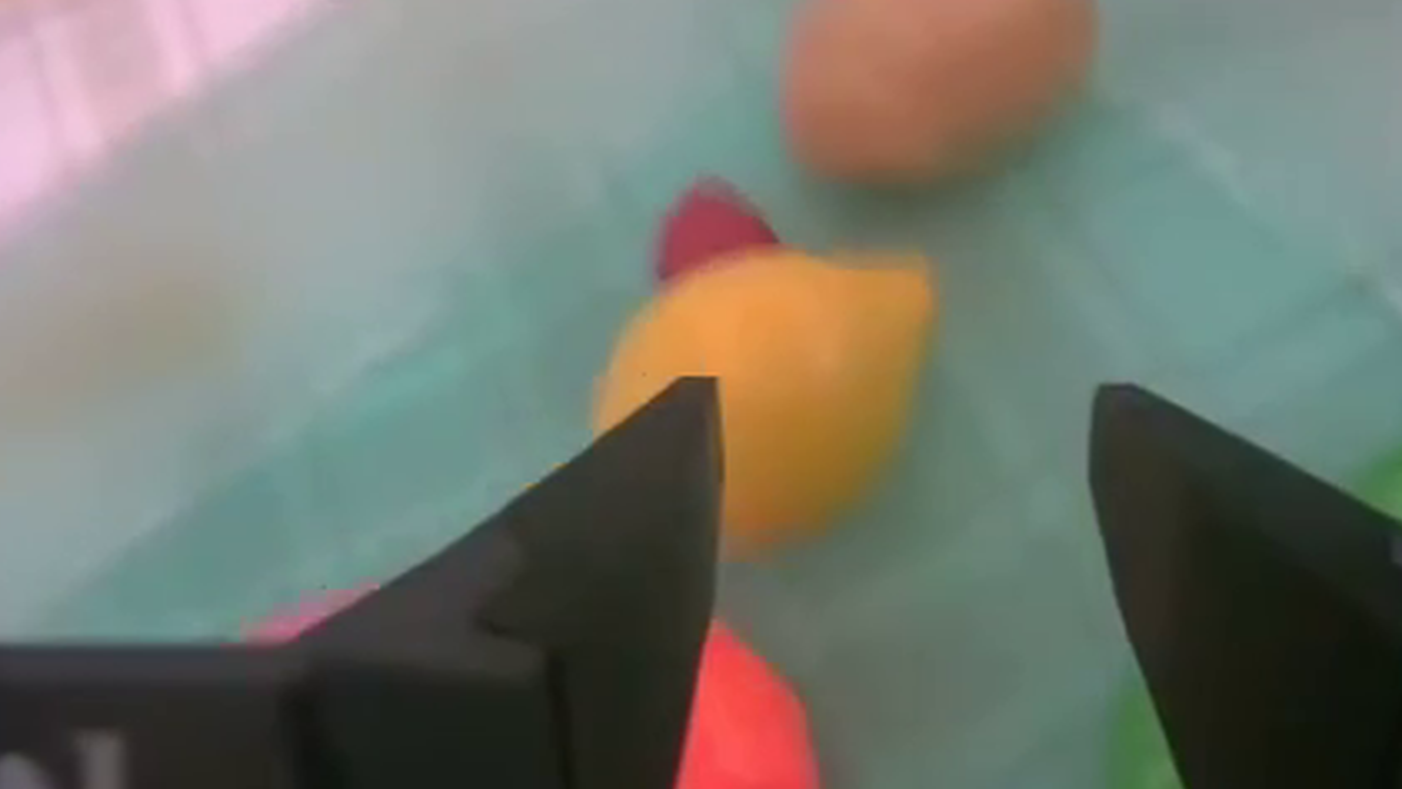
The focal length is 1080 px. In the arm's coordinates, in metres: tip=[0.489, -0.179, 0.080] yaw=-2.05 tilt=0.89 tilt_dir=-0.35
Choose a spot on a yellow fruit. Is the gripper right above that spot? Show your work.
Yellow fruit: pixel (800, 327)
Spot straight below the gripper: (940, 621)
Offset right in the picture: about -0.016 m
Offset up in the picture: about 0.032 m
Picture right, in the arm's axes = (cos(yaw), sin(yaw)) = (cos(-2.05), sin(-2.05)) = (-0.461, -0.887)
Picture up, in the arm's axes = (-sin(yaw), cos(yaw)) = (0.887, -0.461)
Move = offset right * picture right + offset up * picture up = -0.016 * (-0.461, -0.887) + 0.032 * (0.887, -0.461) = (0.036, -0.001) m
Goal = tip + move = (0.489, -0.179) + (0.036, -0.001) = (0.525, -0.180) m
Length of the move = sqrt(0.036^2 + (-0.001)^2) = 0.036 m
Lined up (within 0.02 m)? 0.036 >= 0.02, so no
